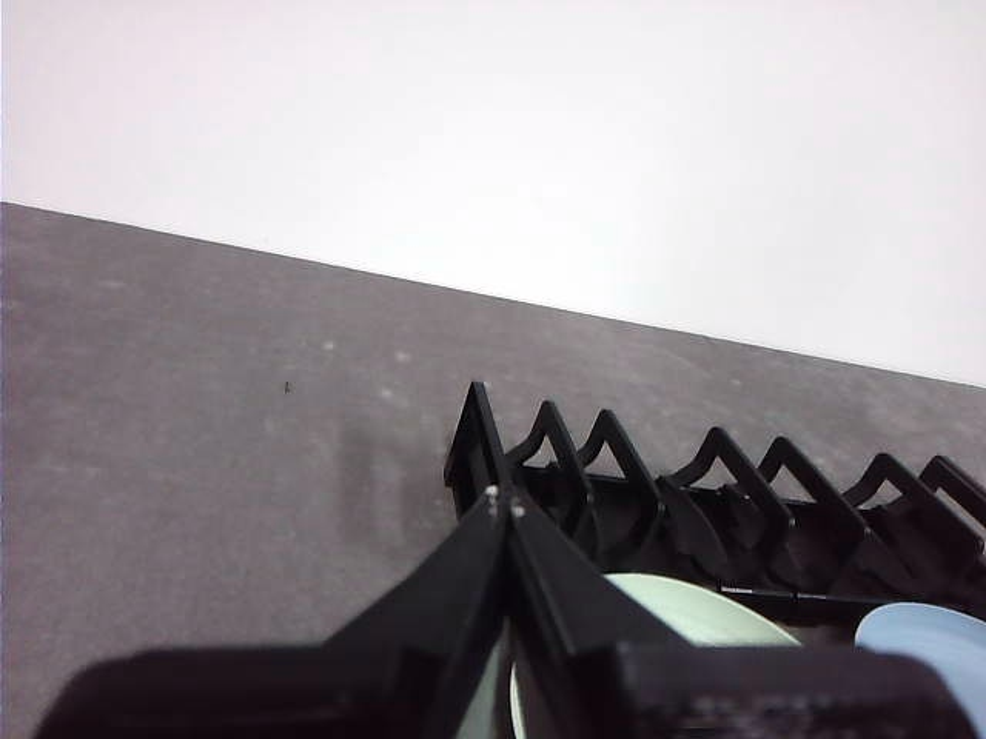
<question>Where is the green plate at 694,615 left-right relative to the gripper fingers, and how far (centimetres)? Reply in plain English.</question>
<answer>The off-center distance of the green plate at 694,615 from the gripper centerline is 11.0 centimeters right.</answer>
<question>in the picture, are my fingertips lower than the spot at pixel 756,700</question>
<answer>No.</answer>
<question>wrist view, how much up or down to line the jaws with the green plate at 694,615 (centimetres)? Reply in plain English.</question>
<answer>In end-effector coordinates, the vertical delta from the gripper's pointing axis to the green plate at 694,615 is 20.4 centimeters down.</answer>
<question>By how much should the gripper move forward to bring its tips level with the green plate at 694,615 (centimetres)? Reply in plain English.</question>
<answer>Only counting the approach direction, the green plate at 694,615 is forward of the fingertip plane by 21.7 centimeters.</answer>
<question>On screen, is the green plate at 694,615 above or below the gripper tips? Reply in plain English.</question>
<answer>In the photo, the green plate at 694,615 is below the gripper tips.</answer>
